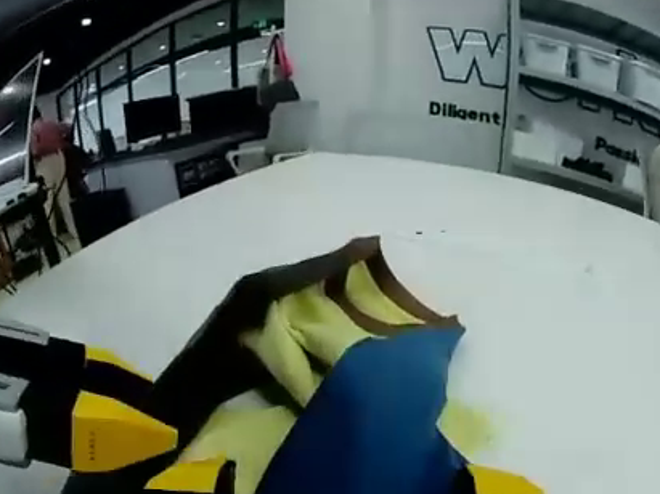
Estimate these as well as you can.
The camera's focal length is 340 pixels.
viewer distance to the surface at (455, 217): 48.5 cm.
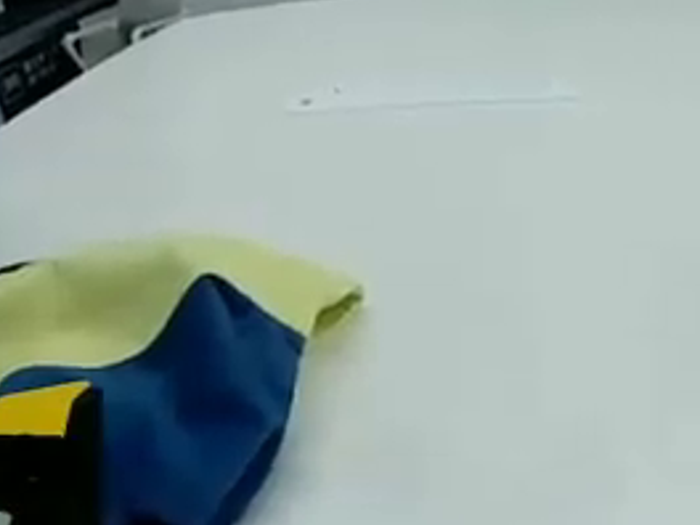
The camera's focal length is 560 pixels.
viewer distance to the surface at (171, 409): 20.7 cm.
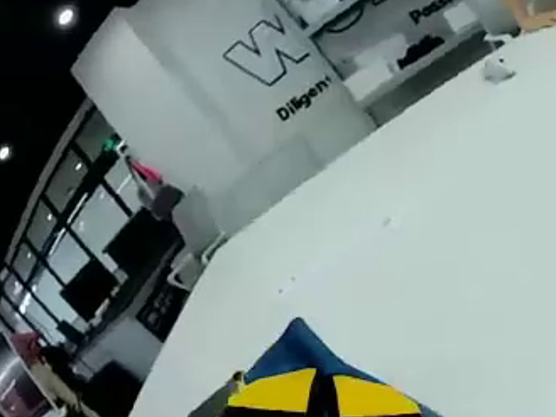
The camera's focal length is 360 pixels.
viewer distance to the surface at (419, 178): 59.8 cm.
